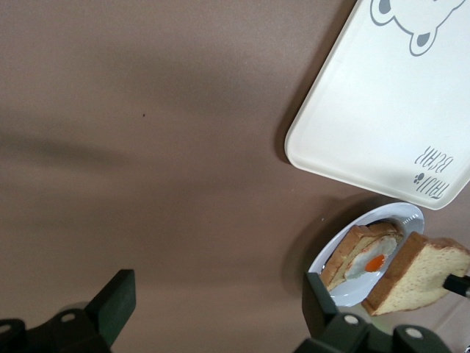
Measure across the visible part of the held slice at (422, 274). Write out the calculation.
Actual size ≈ 12.2 cm
Edges: (397, 310), (449, 238)
Size in the image = √((449 − 397)² + (310 − 238)²) = 89 px
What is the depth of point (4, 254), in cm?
24.4
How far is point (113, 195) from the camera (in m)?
0.255
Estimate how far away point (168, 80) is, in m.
0.224
